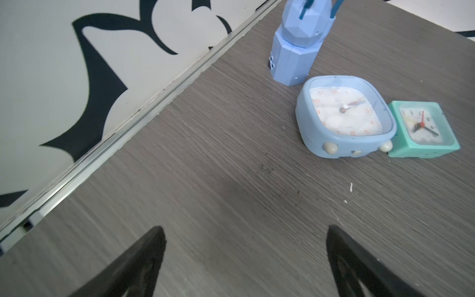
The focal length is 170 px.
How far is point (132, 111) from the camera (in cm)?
26.7
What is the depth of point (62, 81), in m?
0.182
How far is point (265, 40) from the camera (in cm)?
27.8
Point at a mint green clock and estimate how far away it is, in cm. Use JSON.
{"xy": [421, 129], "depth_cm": 19.2}
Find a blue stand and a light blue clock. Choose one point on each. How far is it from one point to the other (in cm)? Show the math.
Blue stand: at (296, 51), depth ≈ 19.5 cm
Light blue clock: at (344, 115), depth ≈ 17.8 cm
Gap in the image plane ≈ 8.7 cm
Depth gap = 19.5 - 17.8 = 1.7 cm
Distance = sqrt(gap in the image plane^2 + depth gap^2) = sqrt(8.7^2 + 1.7^2) = 8.9 cm
